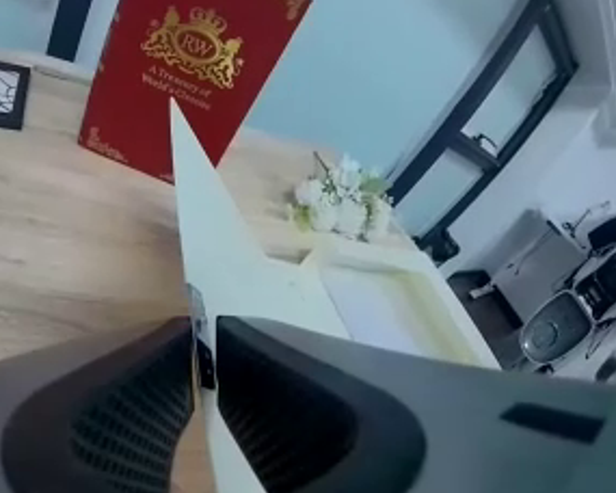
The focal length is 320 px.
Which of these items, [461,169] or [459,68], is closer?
[459,68]

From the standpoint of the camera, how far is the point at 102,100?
0.911ft

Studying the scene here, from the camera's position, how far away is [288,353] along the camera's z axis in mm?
95

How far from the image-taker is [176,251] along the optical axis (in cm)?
31.6

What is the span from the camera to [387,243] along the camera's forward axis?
65.2cm

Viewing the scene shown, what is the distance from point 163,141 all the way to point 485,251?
9.321ft

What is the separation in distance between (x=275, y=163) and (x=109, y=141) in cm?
32.4

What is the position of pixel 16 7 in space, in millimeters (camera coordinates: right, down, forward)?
(-673, -553, 430)

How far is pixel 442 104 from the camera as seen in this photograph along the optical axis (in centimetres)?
153.3

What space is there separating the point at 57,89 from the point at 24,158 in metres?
0.172

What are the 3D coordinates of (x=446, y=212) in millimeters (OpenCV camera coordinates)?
(1033, -216, 2507)

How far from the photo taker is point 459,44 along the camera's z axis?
4.182ft

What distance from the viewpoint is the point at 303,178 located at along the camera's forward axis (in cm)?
61.2

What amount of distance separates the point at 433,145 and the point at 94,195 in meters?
1.688

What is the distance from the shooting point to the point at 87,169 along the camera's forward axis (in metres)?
0.296

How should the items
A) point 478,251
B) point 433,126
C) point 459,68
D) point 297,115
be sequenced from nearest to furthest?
point 297,115
point 459,68
point 433,126
point 478,251

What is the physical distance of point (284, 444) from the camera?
0.091 m

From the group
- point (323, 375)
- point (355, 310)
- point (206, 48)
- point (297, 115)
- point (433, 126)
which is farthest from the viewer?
point (433, 126)

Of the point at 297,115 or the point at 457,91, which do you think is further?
the point at 457,91

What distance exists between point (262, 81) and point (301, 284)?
240mm

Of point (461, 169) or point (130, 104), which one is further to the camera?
point (461, 169)

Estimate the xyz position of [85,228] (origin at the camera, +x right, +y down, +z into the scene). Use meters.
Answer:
(-0.202, -0.008, 0.258)

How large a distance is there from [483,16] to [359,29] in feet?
2.255
